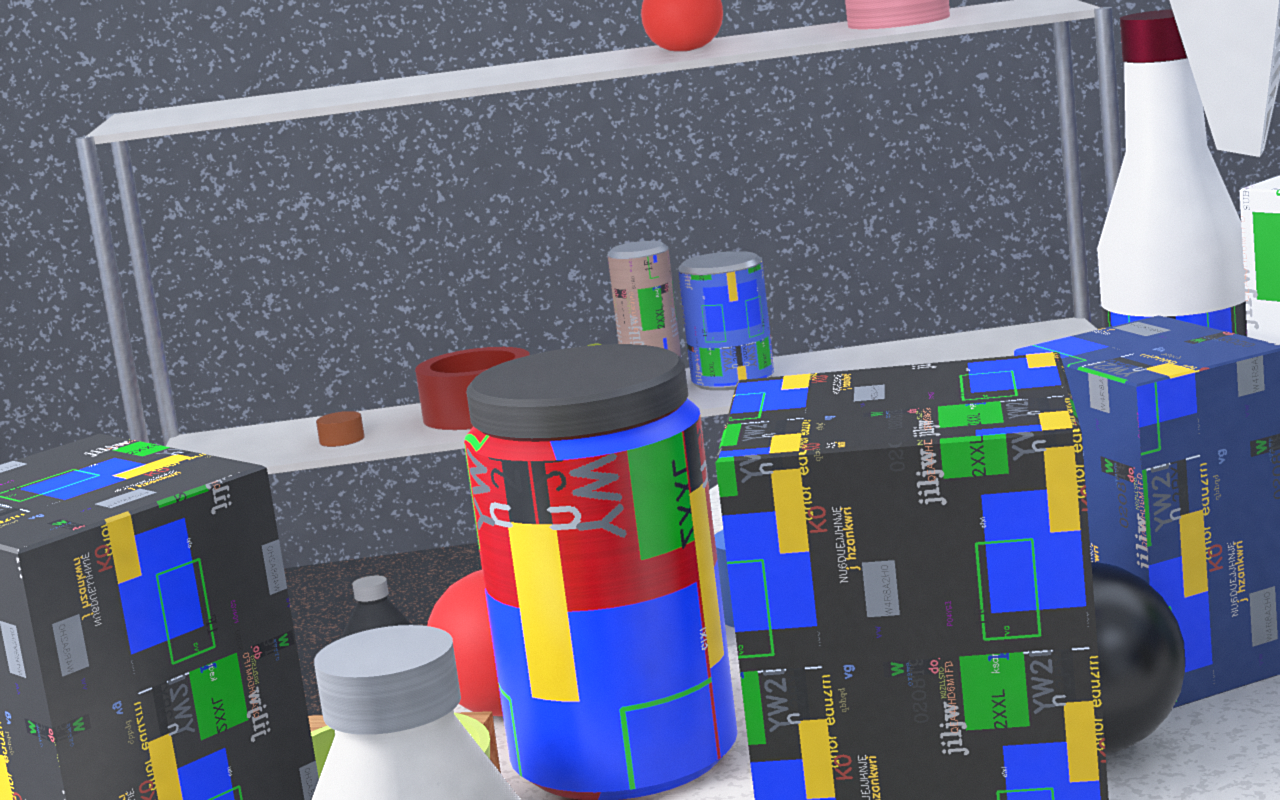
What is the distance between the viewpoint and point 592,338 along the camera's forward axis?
3.59 metres

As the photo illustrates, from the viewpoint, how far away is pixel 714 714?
816 mm

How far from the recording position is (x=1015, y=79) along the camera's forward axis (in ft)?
11.59

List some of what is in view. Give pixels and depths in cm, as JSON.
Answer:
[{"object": "jar", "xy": [600, 570], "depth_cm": 78.4}]

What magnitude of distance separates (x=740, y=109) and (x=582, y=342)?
43.5 cm

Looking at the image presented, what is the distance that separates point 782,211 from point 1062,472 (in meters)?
3.11

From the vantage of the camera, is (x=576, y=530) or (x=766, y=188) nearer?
(x=576, y=530)

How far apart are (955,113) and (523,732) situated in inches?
111.37

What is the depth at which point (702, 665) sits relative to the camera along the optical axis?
80.9 cm

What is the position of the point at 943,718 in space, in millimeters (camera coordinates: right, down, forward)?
(63, 66, 481)

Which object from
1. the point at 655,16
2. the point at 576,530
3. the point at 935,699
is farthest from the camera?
the point at 655,16

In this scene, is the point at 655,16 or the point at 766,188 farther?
the point at 766,188

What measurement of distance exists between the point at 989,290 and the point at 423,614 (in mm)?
1021

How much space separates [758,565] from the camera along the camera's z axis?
0.48 m

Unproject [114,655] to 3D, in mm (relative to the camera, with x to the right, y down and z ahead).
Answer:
(-118, 57, 518)

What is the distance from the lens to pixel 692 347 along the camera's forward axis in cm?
202.1

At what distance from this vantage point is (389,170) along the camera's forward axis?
3.51 m

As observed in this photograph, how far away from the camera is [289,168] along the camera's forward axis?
349.6 centimetres
